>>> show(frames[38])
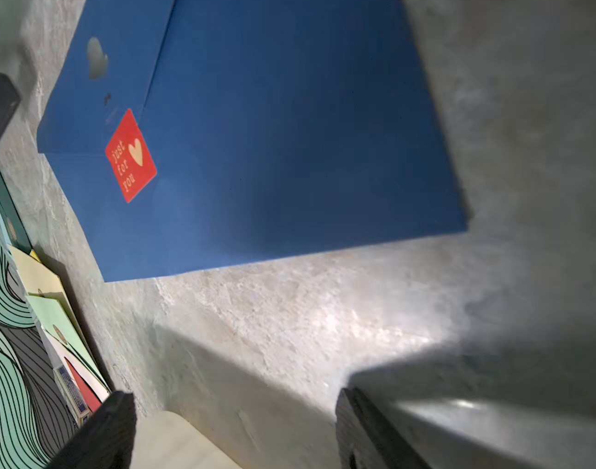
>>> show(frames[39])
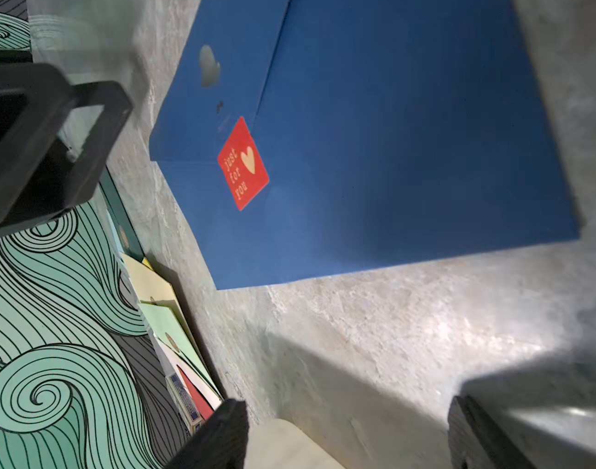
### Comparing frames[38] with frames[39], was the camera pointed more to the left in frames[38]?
no

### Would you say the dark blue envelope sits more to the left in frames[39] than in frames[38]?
no

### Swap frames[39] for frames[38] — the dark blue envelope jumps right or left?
left

